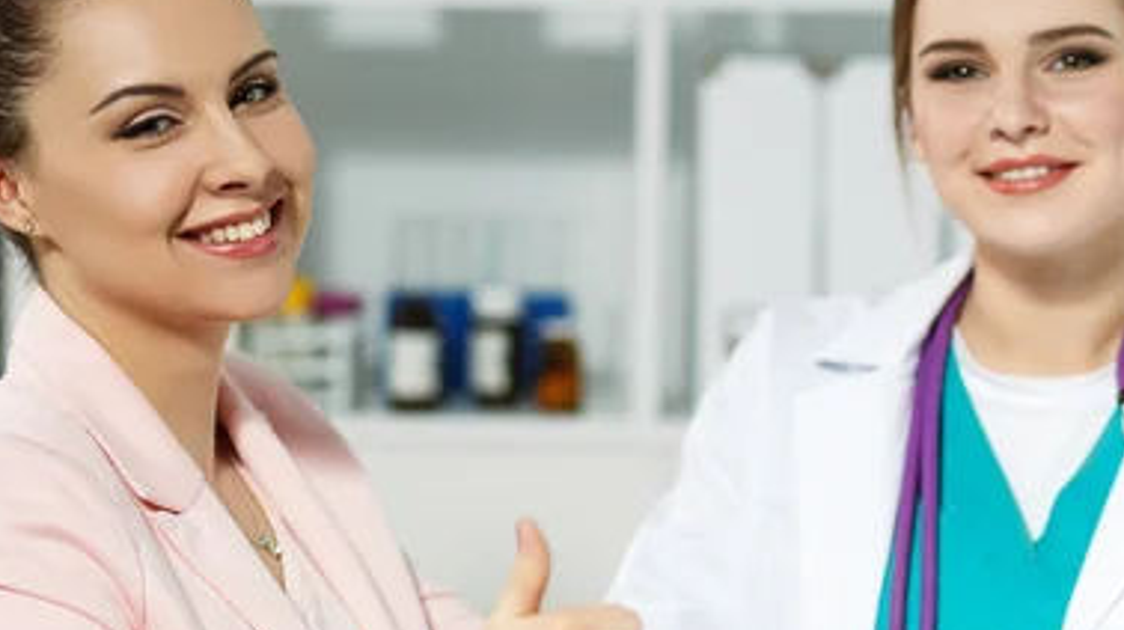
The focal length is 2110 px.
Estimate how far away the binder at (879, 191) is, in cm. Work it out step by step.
Edges: (876, 56), (876, 292)
Actual size ≈ 30.0 cm
Size in the image = 292 - 56 = 236 px
Depth = focal length × actual size / size in the image = 2110 × 30.0 / 236 = 268.2 cm
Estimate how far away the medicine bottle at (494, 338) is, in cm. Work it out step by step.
Edges: (496, 284), (491, 406)
Actual size ≈ 16.3 cm
Size in the image = √((496 - 491)² + (406 - 284)²) = 122 px
Depth = focal length × actual size / size in the image = 2110 × 16.3 / 122 = 281.9 cm
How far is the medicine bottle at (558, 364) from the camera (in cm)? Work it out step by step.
Edges: (560, 316), (560, 413)
Actual size ≈ 13.0 cm
Size in the image = 413 - 316 = 97 px
Depth = focal length × actual size / size in the image = 2110 × 13.0 / 97 = 282.8 cm
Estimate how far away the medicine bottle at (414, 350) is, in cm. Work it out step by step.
Edges: (412, 293), (415, 409)
Actual size ≈ 15.3 cm
Size in the image = √((415 - 412)² + (409 - 293)²) = 116 px
Depth = focal length × actual size / size in the image = 2110 × 15.3 / 116 = 278.3 cm
